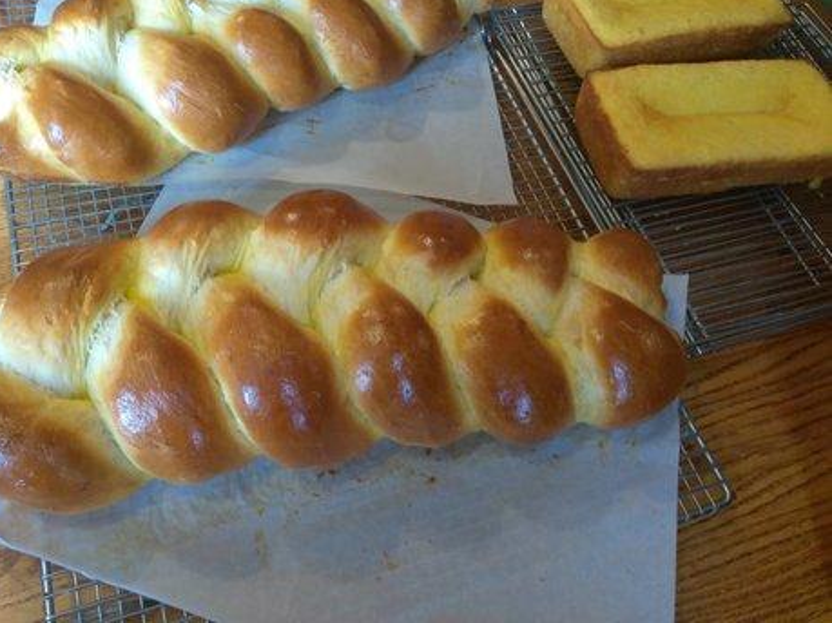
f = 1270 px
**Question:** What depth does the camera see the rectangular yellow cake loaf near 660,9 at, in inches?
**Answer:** 35.2

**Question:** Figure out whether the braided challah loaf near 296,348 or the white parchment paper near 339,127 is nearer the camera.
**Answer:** braided challah loaf

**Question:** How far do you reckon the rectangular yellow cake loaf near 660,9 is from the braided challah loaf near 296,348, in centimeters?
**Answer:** 40.5

